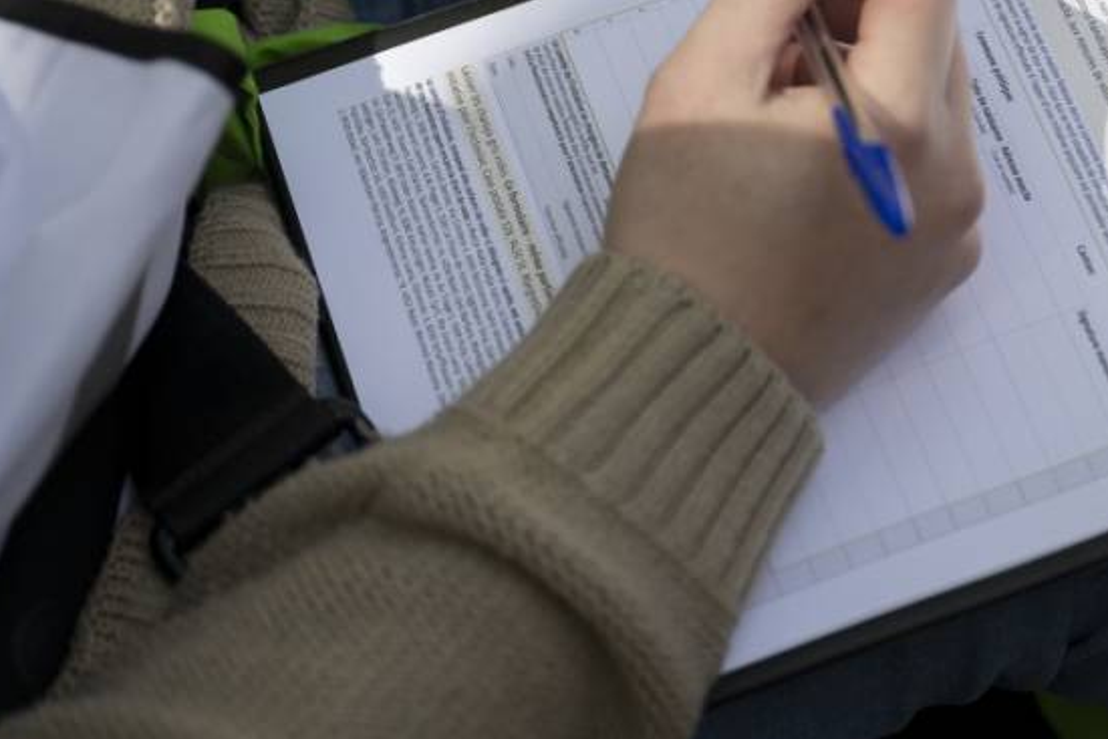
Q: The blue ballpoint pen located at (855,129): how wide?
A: The blue ballpoint pen located at (855,129): about 0.7 centimetres.
